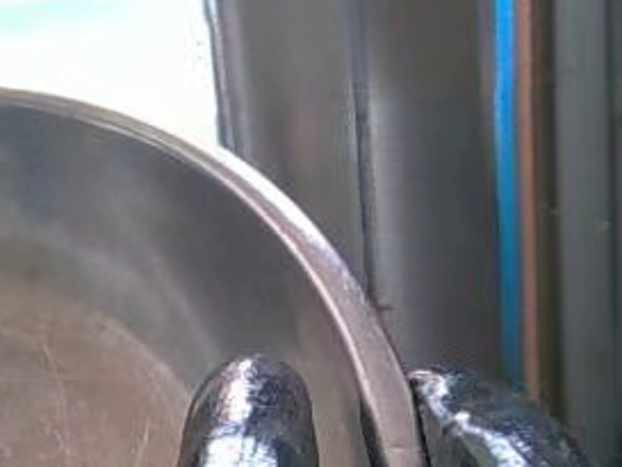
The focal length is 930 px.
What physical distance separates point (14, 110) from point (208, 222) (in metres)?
0.042

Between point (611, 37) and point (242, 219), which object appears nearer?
point (242, 219)

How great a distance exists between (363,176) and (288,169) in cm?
2.2

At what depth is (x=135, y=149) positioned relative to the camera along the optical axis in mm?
139

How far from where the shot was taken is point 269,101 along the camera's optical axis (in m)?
0.249

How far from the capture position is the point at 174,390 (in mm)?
143

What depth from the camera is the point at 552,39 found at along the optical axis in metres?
0.226

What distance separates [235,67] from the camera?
0.255 metres

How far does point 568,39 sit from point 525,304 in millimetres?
65

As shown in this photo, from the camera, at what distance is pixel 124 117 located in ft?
0.459

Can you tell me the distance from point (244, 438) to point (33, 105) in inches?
3.53

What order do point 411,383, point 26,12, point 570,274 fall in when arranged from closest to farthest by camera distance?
point 411,383, point 570,274, point 26,12

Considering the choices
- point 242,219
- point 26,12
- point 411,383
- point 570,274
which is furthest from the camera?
point 26,12

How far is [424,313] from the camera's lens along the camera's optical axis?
0.237 m

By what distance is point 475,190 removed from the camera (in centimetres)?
23.0

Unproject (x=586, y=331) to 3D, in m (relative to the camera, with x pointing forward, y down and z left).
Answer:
(0.237, 0.026, -0.071)

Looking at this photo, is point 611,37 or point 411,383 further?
point 611,37

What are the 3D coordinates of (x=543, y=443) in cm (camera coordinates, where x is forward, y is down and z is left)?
(7.6, 1.8, -1.9)

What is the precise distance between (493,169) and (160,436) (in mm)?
122

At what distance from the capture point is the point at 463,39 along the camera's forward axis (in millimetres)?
228

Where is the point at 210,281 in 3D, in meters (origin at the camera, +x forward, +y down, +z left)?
(0.135, 0.007, 0.015)

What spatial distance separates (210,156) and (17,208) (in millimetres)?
46
